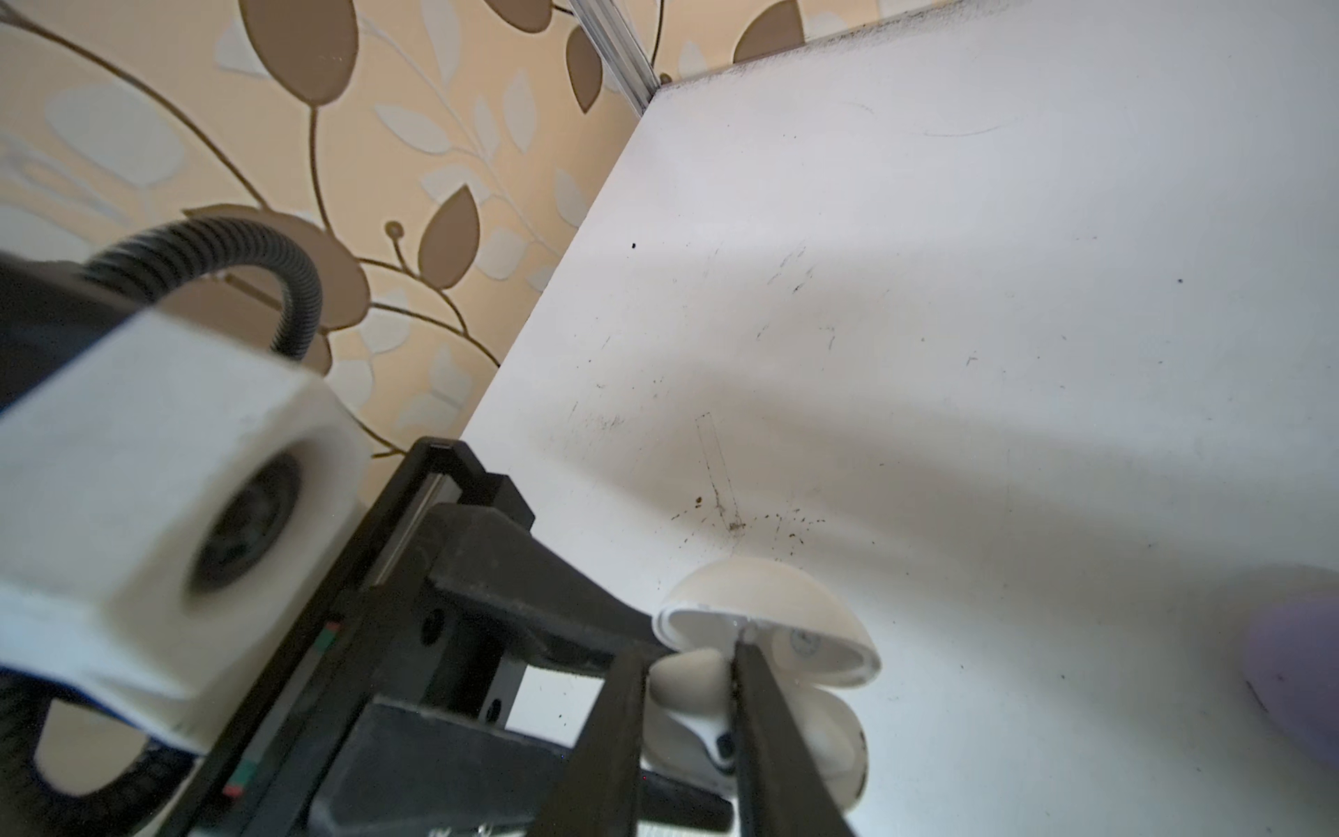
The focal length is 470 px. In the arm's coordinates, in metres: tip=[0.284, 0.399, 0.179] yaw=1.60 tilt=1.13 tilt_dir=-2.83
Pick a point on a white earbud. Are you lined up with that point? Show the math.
White earbud: pixel (685, 678)
Going straight down, the gripper lands at: (866, 709)
Error right in the picture: about 0.002 m
Error up in the picture: about -0.001 m
Picture right, in the arm's axes = (cos(yaw), sin(yaw)) = (cos(1.60), sin(1.60)) = (-0.029, 1.000)
Picture up, in the arm's axes = (-sin(yaw), cos(yaw)) = (-1.000, -0.029)
Move = error right * picture right + error up * picture up = 0.002 * (-0.029, 1.000) + (-0.001) * (-1.000, -0.029) = (0.001, 0.002) m
Target = tip + move = (0.284, 0.399) + (0.001, 0.002) = (0.285, 0.401) m
Distance to move = sqrt(0.001^2 + 0.002^2) = 0.002 m
Lined up (within 0.02 m)? 0.002 < 0.02, so yes
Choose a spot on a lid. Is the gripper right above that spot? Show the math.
Lid: pixel (769, 609)
Going straight down, the gripper lands at: (866, 709)
Error right in the picture: about 0.017 m, after correcting for the viewing angle (in raw pixels, the point is left of the landing spot)
Error up in the picture: about 0.010 m
Picture right, in the arm's axes = (cos(yaw), sin(yaw)) = (cos(1.60), sin(1.60)) = (-0.029, 1.000)
Picture up, in the arm's axes = (-sin(yaw), cos(yaw)) = (-1.000, -0.029)
Move = error right * picture right + error up * picture up = 0.017 * (-0.029, 1.000) + 0.010 * (-1.000, -0.029) = (-0.010, 0.017) m
Target = tip + move = (0.284, 0.399) + (-0.010, 0.017) = (0.274, 0.416) m
Distance to move = sqrt((-0.010)^2 + 0.017^2) = 0.01972 m
Lined up (within 0.02 m)? 0.01972 < 0.02, so yes
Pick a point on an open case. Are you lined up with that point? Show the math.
Open case: pixel (825, 732)
Going straight down, the gripper lands at: (866, 709)
Error right in the picture: about 0.022 m, after correcting for the viewing angle (in raw pixels, the point is left of the landing spot)
Error up in the picture: about -0.010 m
Picture right, in the arm's axes = (cos(yaw), sin(yaw)) = (cos(1.60), sin(1.60)) = (-0.029, 1.000)
Picture up, in the arm's axes = (-sin(yaw), cos(yaw)) = (-1.000, -0.029)
Move = error right * picture right + error up * picture up = 0.022 * (-0.029, 1.000) + (-0.010) * (-1.000, -0.029) = (0.009, 0.022) m
Target = tip + move = (0.284, 0.399) + (0.009, 0.022) = (0.293, 0.421) m
Distance to move = sqrt(0.009^2 + 0.022^2) = 0.024 m
Lined up (within 0.02 m)? 0.024 >= 0.02, so no
